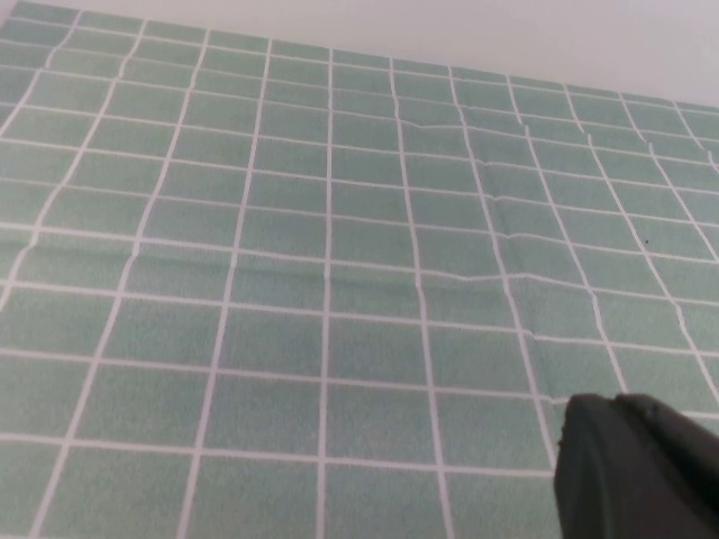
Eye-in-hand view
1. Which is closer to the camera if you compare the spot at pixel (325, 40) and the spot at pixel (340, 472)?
The nearer to the camera, of the spot at pixel (325, 40) and the spot at pixel (340, 472), is the spot at pixel (340, 472).
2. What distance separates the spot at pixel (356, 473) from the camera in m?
The spot at pixel (356, 473) is at a depth of 0.307 meters.
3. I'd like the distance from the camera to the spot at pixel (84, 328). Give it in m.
In camera coordinates, the spot at pixel (84, 328) has a depth of 0.352 meters.
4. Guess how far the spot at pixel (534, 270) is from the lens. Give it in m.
The camera is separated from the spot at pixel (534, 270) by 0.429 meters.
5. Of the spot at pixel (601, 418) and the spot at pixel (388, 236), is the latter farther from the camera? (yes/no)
Yes
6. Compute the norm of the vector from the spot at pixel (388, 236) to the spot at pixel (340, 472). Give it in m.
The distance from the spot at pixel (388, 236) to the spot at pixel (340, 472) is 0.174 meters.
